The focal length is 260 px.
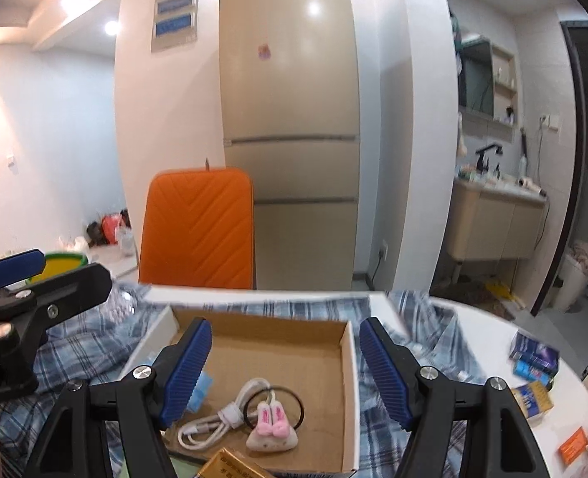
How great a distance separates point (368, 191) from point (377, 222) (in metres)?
0.192

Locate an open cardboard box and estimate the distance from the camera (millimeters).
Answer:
[346, 389], 230 millimeters

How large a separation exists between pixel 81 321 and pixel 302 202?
2.767ft

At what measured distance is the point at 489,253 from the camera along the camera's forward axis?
3.751 feet

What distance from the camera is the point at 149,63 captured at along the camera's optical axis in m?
1.138

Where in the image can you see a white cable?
(206, 422)

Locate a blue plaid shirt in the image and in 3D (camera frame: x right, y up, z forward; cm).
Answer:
(424,347), at (17.4, -14.0, 28.6)

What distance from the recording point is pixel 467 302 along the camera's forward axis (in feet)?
4.694

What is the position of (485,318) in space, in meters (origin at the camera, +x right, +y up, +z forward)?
(0.327, -0.127, 0.329)

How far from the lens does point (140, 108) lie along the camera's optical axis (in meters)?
1.258

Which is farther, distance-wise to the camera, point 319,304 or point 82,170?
point 82,170

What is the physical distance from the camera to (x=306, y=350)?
11.67 inches

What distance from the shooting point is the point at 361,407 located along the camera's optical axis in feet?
0.726

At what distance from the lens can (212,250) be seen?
0.602 m

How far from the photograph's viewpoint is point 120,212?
2.647 metres

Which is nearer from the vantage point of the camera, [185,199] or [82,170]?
[185,199]

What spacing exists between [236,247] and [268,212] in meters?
0.457

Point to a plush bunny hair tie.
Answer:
[271, 430]

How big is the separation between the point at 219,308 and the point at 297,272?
2.471 ft

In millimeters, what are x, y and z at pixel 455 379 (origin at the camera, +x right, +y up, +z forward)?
(181, -151, 210)

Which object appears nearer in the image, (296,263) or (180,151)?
(296,263)
